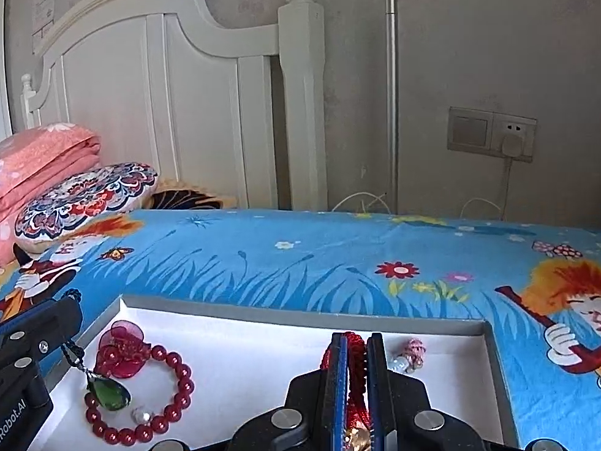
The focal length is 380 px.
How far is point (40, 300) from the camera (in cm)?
31.7
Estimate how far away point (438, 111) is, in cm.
71.2
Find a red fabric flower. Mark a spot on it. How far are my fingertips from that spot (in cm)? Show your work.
Where the fingertips would meet: pixel (357, 358), depth ≈ 12.9 cm
Red fabric flower: pixel (397, 270), depth ≈ 36.7 cm
Forward = object depth - fingertip depth = 36.7 - 12.9 = 23.8 cm
Right of the fingertips ≈ 4.1 cm
Down from the fingertips ≈ -2.1 cm
Straight-line distance = √(forward² + right² + down²) = √(23.8² + 4.1² + (-2.1)²) = 24.2 cm
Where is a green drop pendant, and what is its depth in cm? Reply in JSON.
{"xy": [114, 397], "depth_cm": 19.7}
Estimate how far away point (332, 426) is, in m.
0.076
